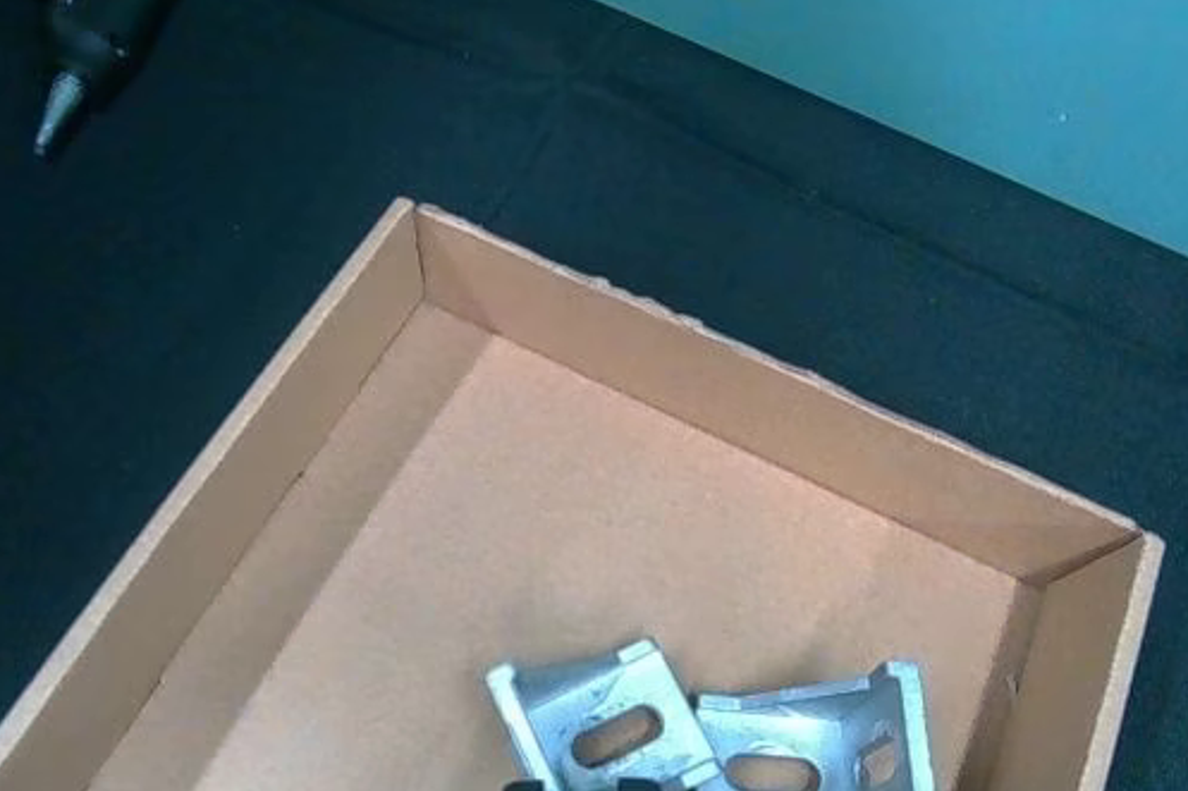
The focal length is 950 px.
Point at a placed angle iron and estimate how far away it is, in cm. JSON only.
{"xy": [598, 737], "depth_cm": 22.4}
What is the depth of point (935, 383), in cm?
27.5
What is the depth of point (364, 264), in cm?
23.4
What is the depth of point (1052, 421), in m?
0.272
